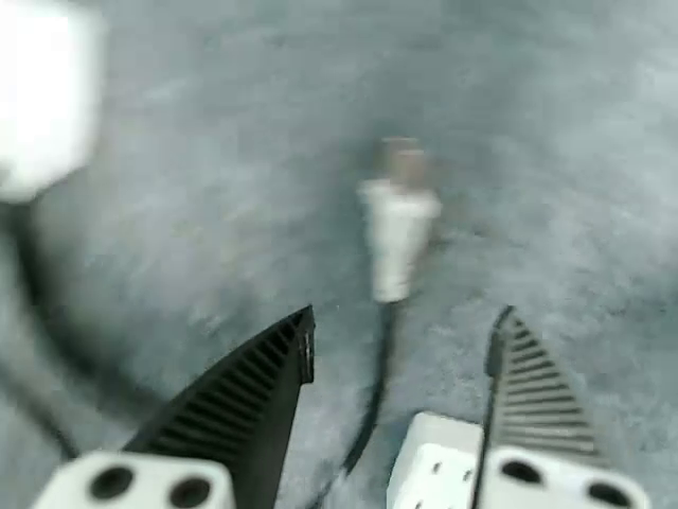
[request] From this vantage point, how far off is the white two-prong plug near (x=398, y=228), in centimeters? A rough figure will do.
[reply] approximately 16 cm
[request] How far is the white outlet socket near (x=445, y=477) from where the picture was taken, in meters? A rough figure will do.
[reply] approximately 0.18 m
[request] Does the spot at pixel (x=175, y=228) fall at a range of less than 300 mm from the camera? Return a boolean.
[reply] true
